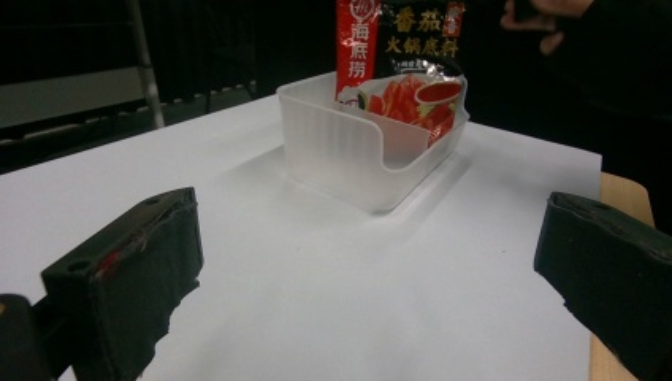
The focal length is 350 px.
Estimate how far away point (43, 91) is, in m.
1.406
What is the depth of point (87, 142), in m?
1.801
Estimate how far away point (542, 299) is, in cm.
25.3
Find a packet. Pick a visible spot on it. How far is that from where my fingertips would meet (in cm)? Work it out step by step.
Where the fingertips would meet: pixel (365, 213), depth: about 11.4 cm
Packet: pixel (400, 78), depth: about 38.3 cm
Forward = object depth - fingertip depth = 38.3 - 11.4 = 26.9 cm
Right of the fingertips: about 6.2 cm
Down from the fingertips: about -13.2 cm
Distance = sqrt(forward^2 + right^2 + down^2) = sqrt(26.9^2 + 6.2^2 + (-13.2)^2) = 30.6 cm
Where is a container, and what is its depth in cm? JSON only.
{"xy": [357, 154], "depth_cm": 30.1}
